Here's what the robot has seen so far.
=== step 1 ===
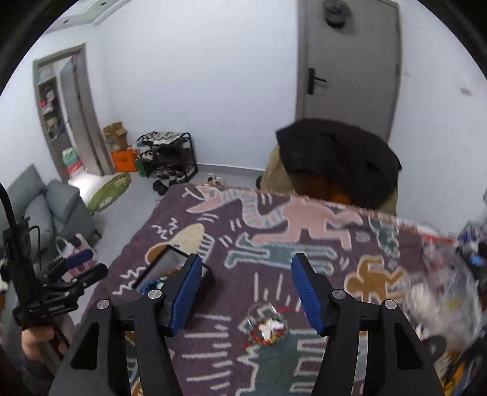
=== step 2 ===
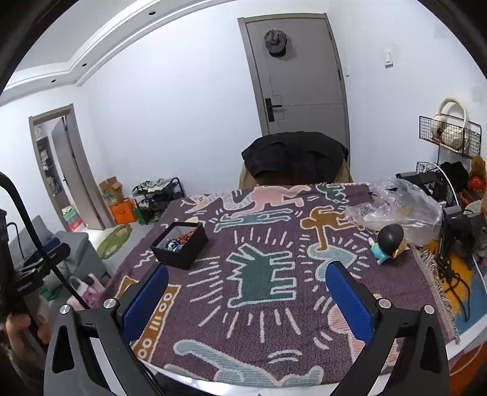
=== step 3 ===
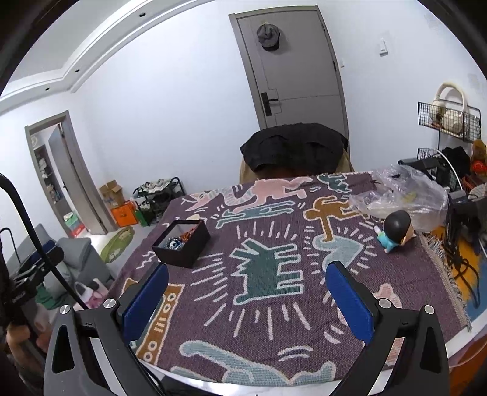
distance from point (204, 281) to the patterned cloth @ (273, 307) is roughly 15.9 centimetres
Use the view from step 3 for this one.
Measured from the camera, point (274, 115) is 160.9 centimetres away.
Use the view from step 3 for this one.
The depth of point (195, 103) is 161.0 centimetres.
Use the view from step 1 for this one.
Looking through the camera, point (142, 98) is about 157.2 centimetres away.
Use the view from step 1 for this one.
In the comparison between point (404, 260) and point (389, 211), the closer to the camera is point (404, 260).
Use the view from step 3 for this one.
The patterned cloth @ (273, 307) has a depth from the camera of 28.4 centimetres.
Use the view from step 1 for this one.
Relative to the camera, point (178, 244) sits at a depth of 40.6 centimetres.
